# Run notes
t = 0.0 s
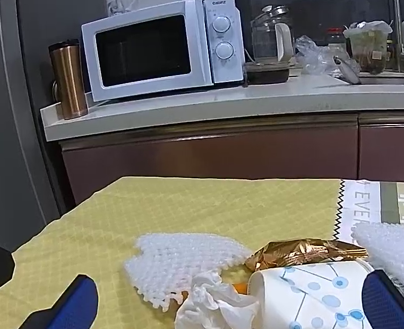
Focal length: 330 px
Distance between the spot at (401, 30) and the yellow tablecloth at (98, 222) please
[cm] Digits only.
120.8

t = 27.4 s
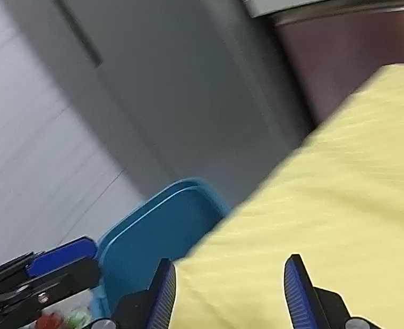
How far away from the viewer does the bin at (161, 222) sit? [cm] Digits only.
46.9

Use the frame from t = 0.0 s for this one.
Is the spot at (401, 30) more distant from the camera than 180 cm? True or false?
False.

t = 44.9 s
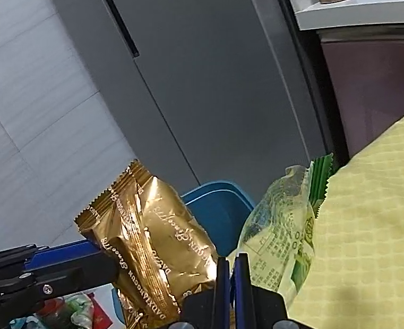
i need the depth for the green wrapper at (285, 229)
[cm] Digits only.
11.1

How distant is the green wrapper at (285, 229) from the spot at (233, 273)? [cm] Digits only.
2.4

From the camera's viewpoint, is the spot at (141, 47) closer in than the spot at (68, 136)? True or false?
True.

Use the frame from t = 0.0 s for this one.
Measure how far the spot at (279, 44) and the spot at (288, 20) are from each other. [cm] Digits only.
11.5

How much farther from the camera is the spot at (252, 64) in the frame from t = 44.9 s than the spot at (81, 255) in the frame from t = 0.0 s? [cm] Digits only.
29.6

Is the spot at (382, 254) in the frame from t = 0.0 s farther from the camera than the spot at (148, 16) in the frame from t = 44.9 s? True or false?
False.

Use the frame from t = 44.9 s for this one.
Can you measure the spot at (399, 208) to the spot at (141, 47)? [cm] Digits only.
83.6

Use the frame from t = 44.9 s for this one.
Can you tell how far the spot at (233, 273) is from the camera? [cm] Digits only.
10.8

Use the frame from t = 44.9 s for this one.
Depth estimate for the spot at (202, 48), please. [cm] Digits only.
71.7

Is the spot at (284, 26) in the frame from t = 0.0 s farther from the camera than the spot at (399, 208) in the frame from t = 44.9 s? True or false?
True.

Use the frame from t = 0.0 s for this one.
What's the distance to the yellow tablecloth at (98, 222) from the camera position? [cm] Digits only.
40.9

